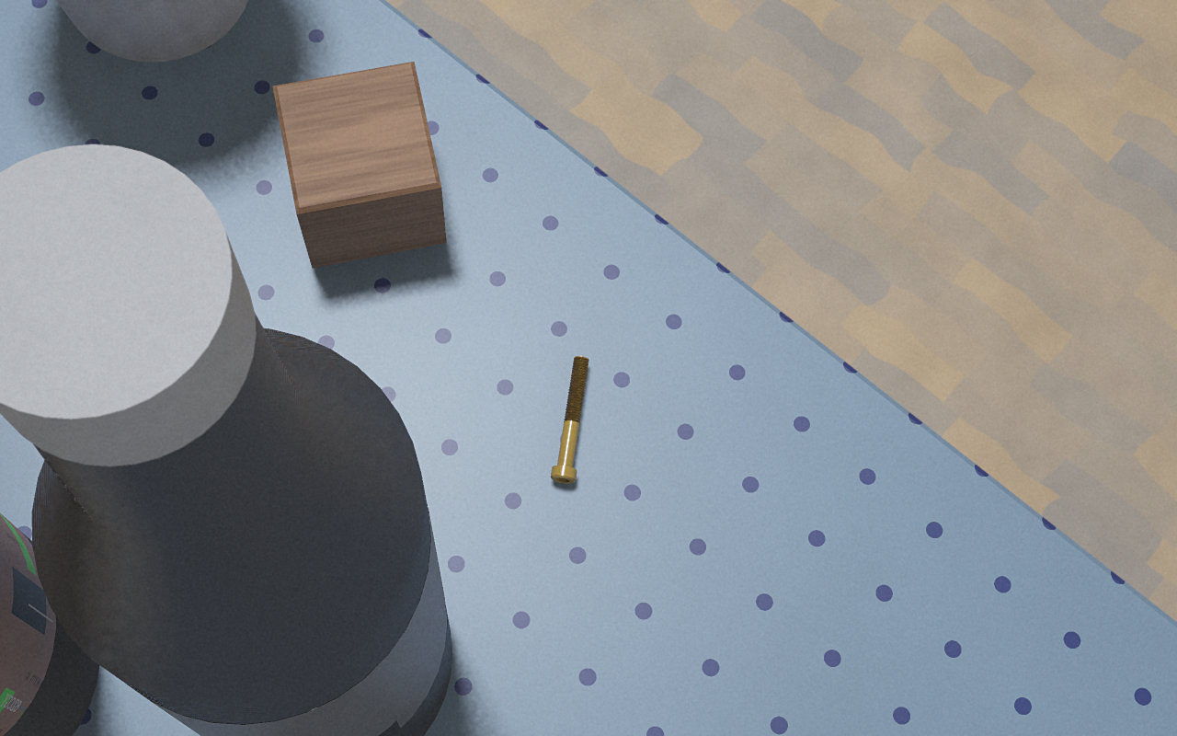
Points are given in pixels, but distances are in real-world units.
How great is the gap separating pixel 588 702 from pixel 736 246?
0.94 metres

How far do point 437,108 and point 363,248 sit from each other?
4.7 centimetres

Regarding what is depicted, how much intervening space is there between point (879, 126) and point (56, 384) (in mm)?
1230

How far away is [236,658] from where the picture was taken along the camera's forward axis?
235mm

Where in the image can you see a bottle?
(208,468)

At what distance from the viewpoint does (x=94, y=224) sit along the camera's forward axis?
0.554ft

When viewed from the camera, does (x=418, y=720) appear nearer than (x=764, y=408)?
Yes

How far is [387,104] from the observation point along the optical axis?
0.39 meters

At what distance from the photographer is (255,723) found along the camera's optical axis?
0.27 meters

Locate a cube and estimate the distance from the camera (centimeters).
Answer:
[361, 164], 38.9 centimeters

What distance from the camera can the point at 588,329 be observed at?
16.32 inches

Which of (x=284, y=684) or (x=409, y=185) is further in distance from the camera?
(x=409, y=185)

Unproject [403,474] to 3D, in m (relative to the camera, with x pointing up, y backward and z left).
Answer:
(-0.016, -0.250, 0.028)

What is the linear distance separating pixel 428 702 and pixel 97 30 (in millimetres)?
194

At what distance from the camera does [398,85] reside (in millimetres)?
396

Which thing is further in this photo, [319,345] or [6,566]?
[6,566]

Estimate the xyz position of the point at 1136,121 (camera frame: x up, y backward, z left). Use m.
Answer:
(0.202, -1.354, -0.450)

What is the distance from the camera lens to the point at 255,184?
1.390 feet

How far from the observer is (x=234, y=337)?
172 mm
